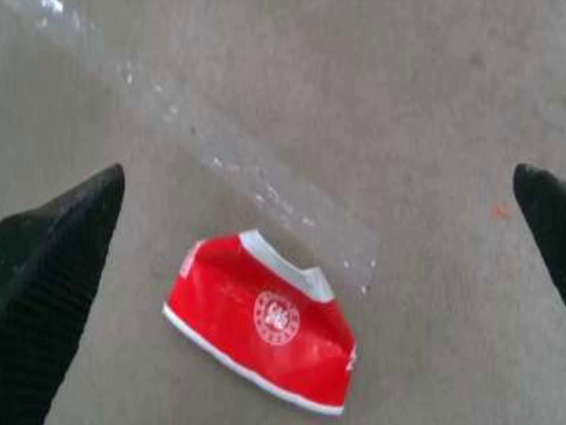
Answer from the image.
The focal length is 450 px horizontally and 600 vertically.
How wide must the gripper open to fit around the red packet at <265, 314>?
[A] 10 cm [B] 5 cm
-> A
